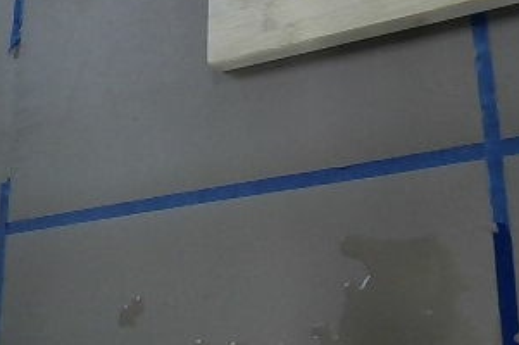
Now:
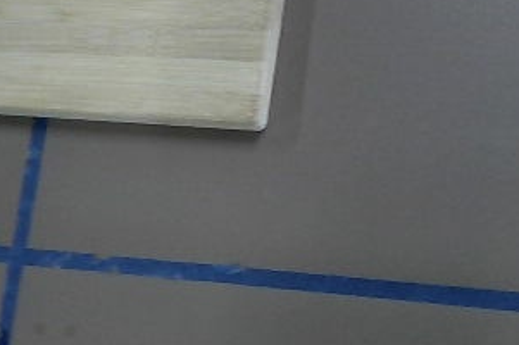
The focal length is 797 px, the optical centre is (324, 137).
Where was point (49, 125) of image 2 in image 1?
[488, 18]
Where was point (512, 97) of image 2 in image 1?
out of view
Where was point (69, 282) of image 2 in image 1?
out of view
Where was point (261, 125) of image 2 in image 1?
out of view
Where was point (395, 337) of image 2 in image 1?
out of view
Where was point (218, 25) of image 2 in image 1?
out of view
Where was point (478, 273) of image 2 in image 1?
out of view
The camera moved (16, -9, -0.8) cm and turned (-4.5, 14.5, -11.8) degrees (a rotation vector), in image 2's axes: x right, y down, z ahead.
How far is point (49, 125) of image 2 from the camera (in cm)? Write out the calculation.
In image 1: (488, 18)
Lens distortion: small
With the camera's turn undone = (488, 18) rotated by (4.5, -14.5, 11.8) degrees = (313, -28)
Parallax in x = 313 - 49 = 264 px
Pixels from centre = 313 - 324 = -11 px
Depth = (focal length * move right - pixels from centre * move ahead) / parallax = (797 * 16 - (-11) * (-0.8)) / 264 = (12752 - 8.8) / 264 = 12743.2 / 264 = 48.3 cm
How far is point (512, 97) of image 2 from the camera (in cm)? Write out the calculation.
In image 1: out of view, so can't triangulate
Depth by eye: about 42.8 cm
